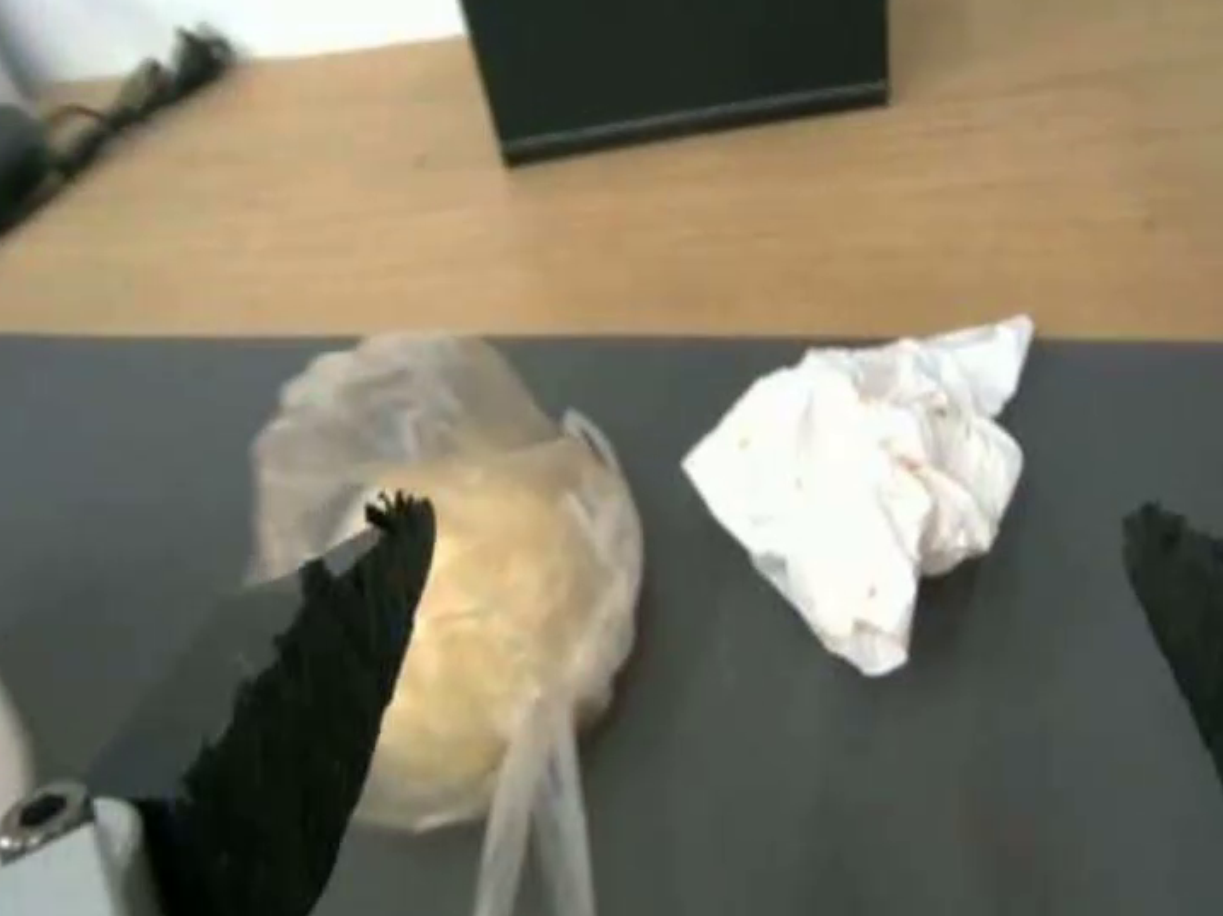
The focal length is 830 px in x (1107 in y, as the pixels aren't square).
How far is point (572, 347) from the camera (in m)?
0.32
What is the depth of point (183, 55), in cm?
59.9
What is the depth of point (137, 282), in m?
0.42
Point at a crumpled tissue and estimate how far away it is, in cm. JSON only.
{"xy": [881, 486], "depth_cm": 21.2}
